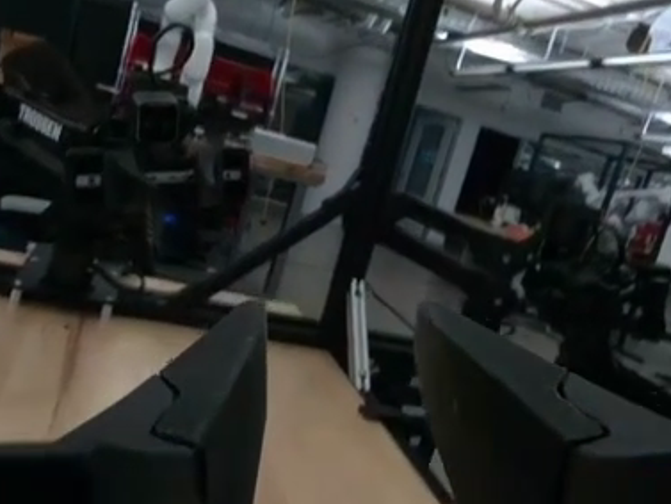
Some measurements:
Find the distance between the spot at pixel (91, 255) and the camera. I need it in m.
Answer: Around 0.730 m.
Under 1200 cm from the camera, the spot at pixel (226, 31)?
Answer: Yes.
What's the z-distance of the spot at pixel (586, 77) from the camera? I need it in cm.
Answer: Its depth is about 533.2 cm.
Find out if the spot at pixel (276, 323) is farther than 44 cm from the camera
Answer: Yes.
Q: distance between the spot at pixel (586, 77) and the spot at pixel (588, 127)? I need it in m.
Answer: roughly 0.454 m
